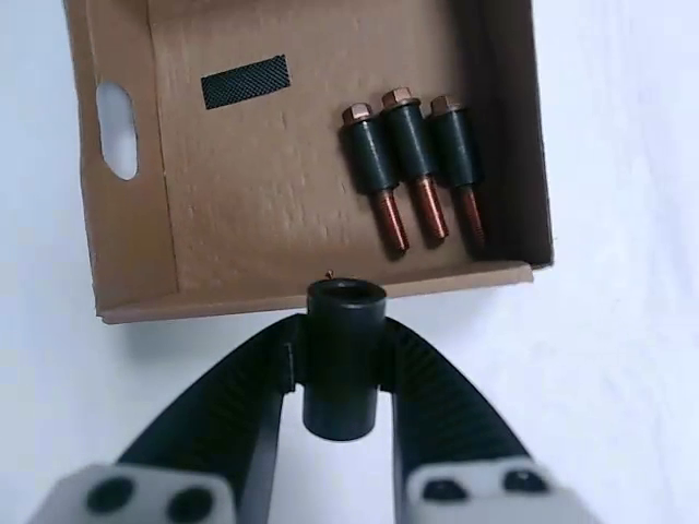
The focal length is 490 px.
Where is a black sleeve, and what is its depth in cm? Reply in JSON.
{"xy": [342, 377], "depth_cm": 12.8}
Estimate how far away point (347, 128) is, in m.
0.242
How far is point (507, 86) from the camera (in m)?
0.209
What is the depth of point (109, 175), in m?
0.239
